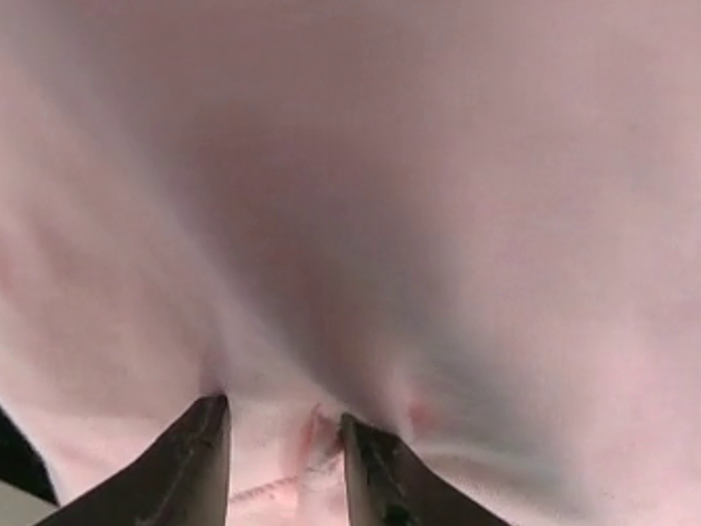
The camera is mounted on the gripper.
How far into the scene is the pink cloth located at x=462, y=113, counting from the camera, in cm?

10.4

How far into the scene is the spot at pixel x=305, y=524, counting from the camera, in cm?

17.3

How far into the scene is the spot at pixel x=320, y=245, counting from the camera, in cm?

12.2

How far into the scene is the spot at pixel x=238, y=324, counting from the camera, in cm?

14.1

